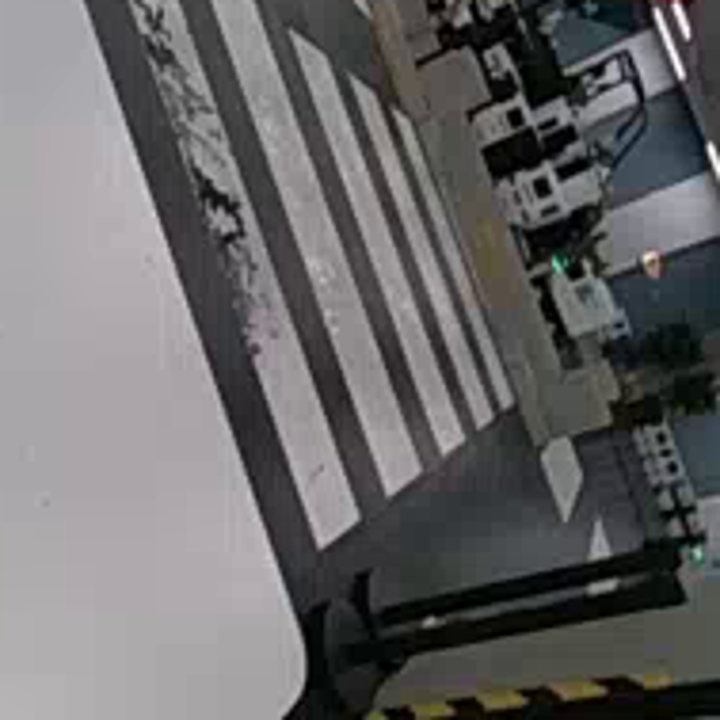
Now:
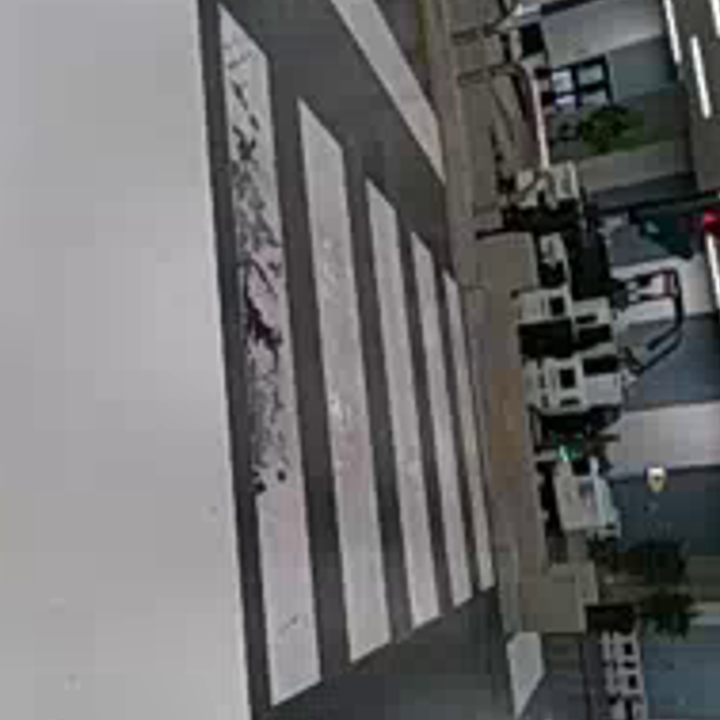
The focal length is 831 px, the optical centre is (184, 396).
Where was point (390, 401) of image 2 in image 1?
[367, 245]
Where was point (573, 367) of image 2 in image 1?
[545, 175]
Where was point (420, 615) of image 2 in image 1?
[447, 443]
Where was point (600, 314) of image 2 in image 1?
[560, 115]
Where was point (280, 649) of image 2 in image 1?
[313, 497]
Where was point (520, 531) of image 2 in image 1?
[529, 347]
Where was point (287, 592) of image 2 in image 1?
[307, 443]
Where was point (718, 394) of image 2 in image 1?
[696, 167]
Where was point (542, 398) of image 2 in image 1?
[522, 213]
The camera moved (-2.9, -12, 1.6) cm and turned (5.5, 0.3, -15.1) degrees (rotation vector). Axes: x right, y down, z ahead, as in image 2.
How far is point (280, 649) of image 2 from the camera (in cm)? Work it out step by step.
Match in image 1: (313, 497)
Lens distortion: small
With the camera's turn undone = (313, 497) rotated by (-5.5, -0.3, 15.1) degrees = (269, 608)
Shift in y = 608 − 649 = -41 px
Pixels from centre = 608 − 396 = 212 px
Depth = (focal length × move down − pixels from centre × move ahead) / shift = (831 × (-12) − 212 × 1.6) / (-41) = (-9972 − 339.2) / (-41) = -10311.2 / (-41) = 251.5 cm
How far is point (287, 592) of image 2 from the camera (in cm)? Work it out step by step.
Match in image 1: (307, 443)
Lens distortion: small
With the camera's turn undone = (307, 443) rotated by (-5.5, -0.3, 15.1) degrees = (277, 553)
Shift in y = 553 − 592 = -39 px
Pixels from centre = 553 − 396 = 157 px
Depth = (focal length × move down − pixels from centre × move ahead) / shift = (831 × (-12) − 157 × 1.6) / (-39) = (-9972 − 251.2) / (-39) = -10223.2 / (-39) = 262.1 cm
